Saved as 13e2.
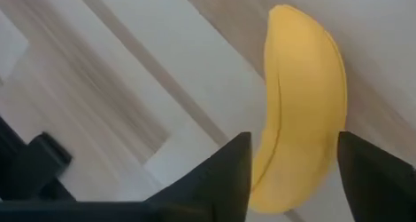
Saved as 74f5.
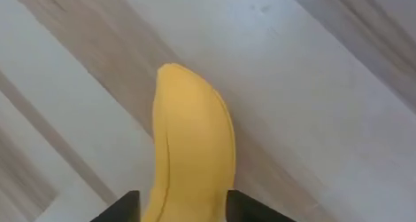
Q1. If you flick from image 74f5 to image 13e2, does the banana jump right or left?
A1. right

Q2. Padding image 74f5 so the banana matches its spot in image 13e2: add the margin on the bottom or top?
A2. bottom

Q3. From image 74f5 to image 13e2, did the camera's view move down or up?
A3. down

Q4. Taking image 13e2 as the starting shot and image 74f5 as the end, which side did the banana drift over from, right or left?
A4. right

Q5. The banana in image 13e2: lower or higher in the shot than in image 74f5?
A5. higher

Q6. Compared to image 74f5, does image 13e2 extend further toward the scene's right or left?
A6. left

